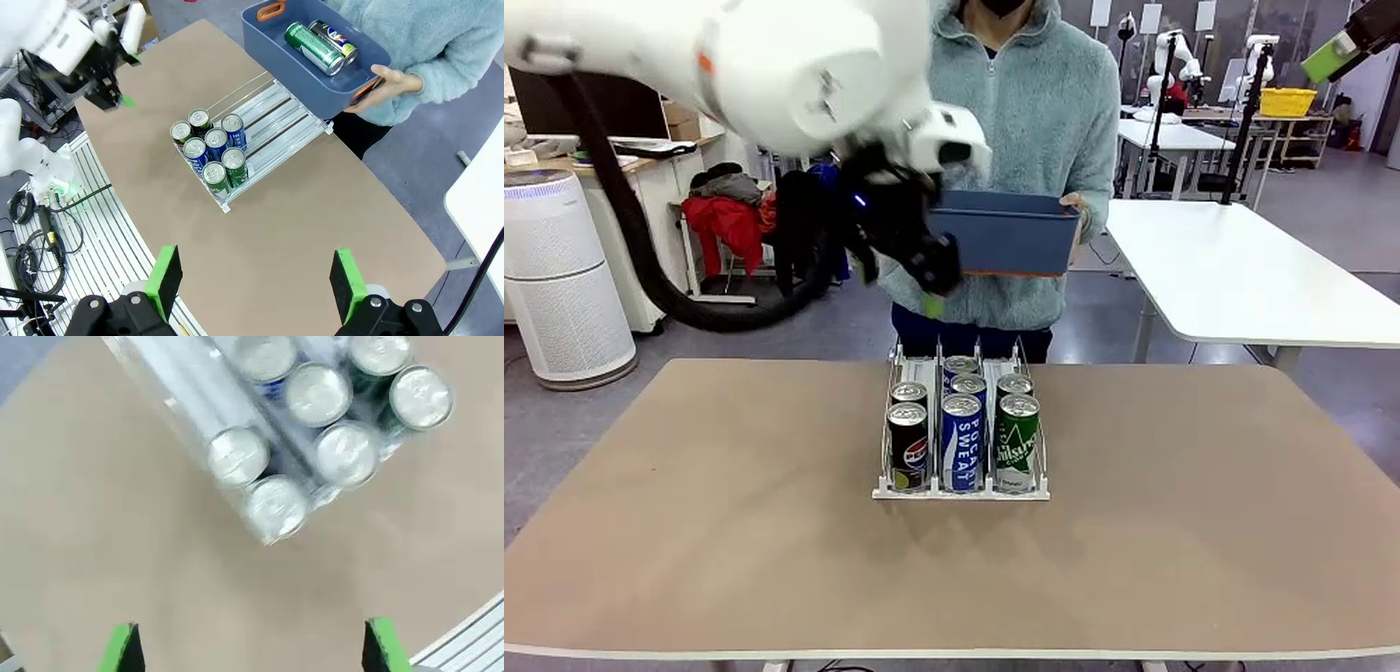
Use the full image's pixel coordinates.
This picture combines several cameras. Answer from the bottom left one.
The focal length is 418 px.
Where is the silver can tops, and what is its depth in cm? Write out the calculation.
Position in the image: (317, 392)
Endpoints: (297, 370), (336, 420)
Span in pixels = √((336 - 297)² + (420 - 370)²) = 63 px
Actual span ≈ 5.0 cm
Distance from the camera = focal length · actual span / span in pixels = 418 · 5.0 / 63 = 33.2 cm
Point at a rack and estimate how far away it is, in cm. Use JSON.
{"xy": [186, 338], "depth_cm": 46.5}
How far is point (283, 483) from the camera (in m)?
0.342
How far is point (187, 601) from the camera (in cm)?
49.7
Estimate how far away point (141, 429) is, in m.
0.487
